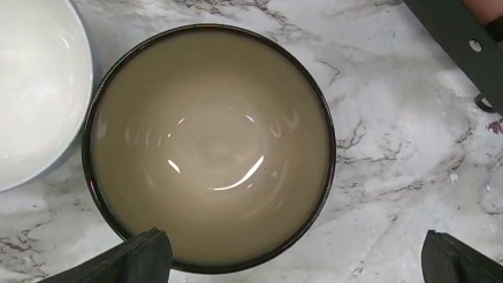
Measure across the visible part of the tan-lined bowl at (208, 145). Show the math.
Real size ≈ 12.2 cm
Opposite edges: (101, 82), (319, 211)
Apparent size = √((319 - 101)² + (211 - 82)²) = 253 px
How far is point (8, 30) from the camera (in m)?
0.239
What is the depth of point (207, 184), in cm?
27.9
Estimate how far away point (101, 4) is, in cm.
27.0
